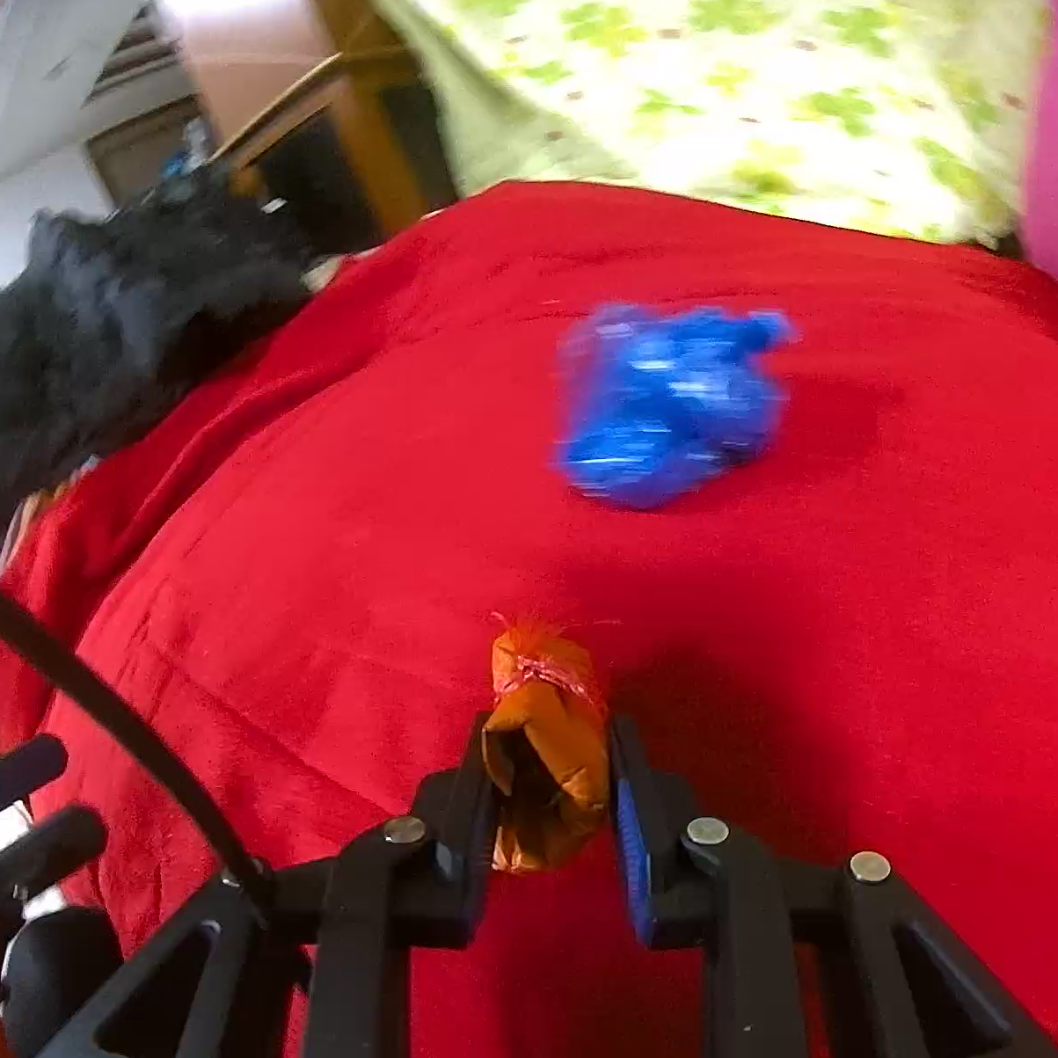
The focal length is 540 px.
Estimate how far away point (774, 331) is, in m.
0.180
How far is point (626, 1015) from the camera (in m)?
0.099
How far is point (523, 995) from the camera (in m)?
0.109
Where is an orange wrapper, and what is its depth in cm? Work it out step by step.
Pixel: (546, 728)
Edges: (482, 749), (606, 743)
Apparent size = √((606 − 482)² + (749 − 743)²) = 124 px
True size ≈ 2.5 cm
Depth = focal length × true size / apparent size = 540 × 2.5 / 124 = 10.9 cm
